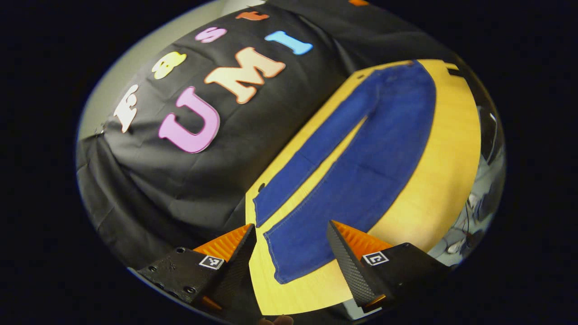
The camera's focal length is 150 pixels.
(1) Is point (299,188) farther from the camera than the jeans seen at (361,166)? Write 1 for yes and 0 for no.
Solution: 1
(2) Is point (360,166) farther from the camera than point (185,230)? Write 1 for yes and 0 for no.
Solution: 0
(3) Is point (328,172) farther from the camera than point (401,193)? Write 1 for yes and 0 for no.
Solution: 1
